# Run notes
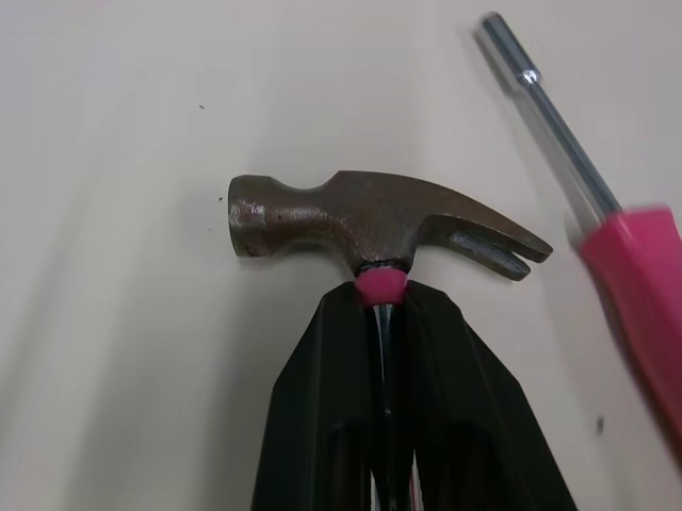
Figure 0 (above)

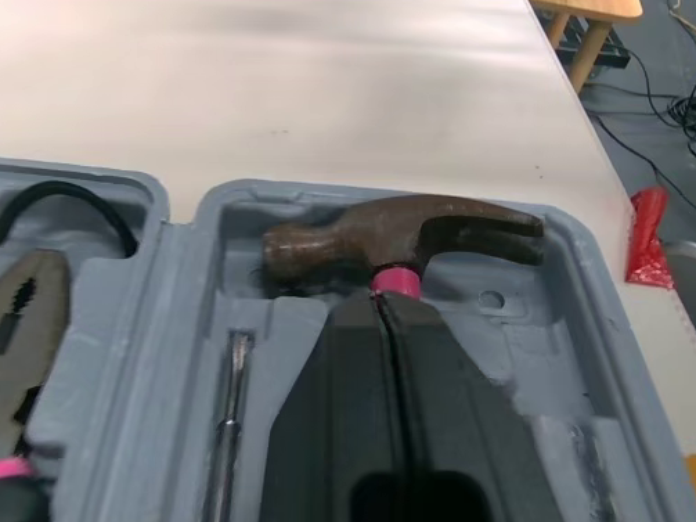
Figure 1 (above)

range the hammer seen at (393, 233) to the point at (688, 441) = 9.4 cm
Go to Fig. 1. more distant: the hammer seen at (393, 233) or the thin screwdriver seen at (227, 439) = The hammer
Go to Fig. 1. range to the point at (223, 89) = 23.3 cm
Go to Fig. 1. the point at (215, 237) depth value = 15.3 cm
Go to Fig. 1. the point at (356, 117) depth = 22.7 cm
